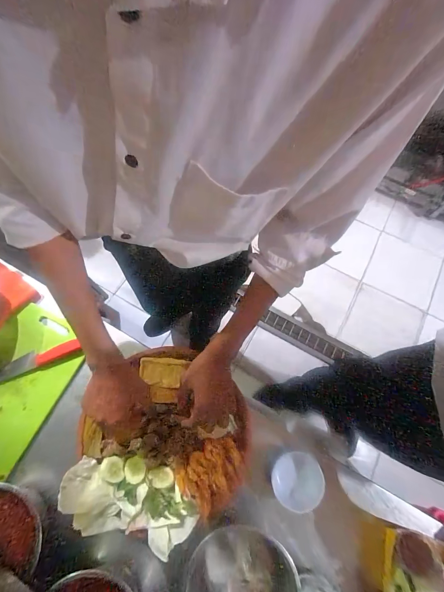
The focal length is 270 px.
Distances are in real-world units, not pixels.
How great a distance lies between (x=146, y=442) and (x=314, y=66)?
562 mm

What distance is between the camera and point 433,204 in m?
1.711

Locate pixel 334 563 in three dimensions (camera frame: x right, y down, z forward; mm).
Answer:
(207, 491, 476)

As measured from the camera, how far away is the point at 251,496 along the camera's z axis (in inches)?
19.60

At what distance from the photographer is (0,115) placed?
0.688 feet

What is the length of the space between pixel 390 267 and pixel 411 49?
1765 millimetres

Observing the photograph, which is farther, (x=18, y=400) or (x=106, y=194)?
(x=18, y=400)

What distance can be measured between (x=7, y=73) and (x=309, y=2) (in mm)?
199

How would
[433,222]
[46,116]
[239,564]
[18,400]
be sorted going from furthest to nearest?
[433,222] → [18,400] → [239,564] → [46,116]

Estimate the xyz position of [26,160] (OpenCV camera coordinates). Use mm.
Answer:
(-177, -122, 242)

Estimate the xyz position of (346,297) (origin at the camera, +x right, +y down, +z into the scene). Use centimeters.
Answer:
(74.4, 1.1, 160.2)

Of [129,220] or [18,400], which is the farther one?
[18,400]

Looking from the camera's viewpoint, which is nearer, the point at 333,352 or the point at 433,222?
the point at 333,352

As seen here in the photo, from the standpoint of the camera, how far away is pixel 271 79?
0.187 meters

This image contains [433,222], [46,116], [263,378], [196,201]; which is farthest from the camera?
[433,222]

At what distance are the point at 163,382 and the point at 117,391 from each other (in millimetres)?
141

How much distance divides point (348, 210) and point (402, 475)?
181.5 cm

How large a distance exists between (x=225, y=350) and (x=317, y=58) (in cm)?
38.5

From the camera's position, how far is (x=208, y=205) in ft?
0.925

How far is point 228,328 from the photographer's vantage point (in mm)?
467

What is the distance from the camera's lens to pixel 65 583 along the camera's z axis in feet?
1.303

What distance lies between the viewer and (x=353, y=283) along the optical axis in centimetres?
162.2

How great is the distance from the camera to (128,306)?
142.6cm
